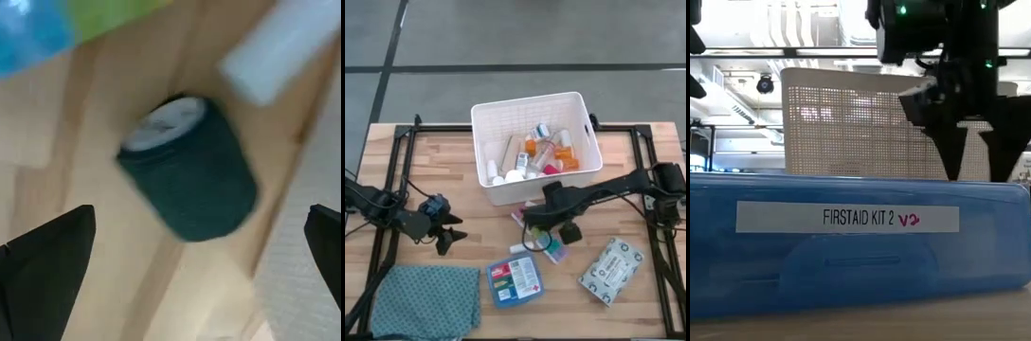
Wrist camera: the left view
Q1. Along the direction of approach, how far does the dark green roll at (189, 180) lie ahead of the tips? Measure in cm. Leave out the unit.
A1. 1.7

